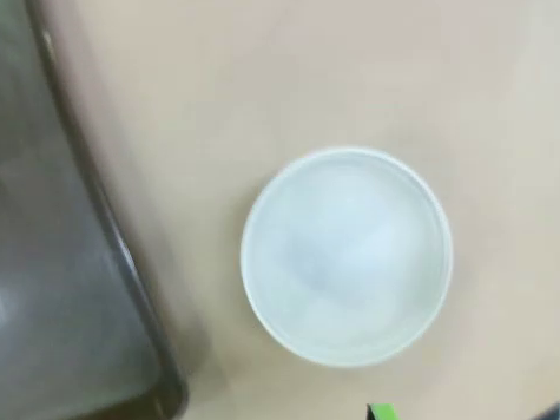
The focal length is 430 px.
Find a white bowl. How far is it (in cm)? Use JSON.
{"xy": [347, 249], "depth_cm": 25.9}
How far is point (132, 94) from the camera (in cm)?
25.2
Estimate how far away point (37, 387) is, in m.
0.275
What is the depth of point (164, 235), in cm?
26.2
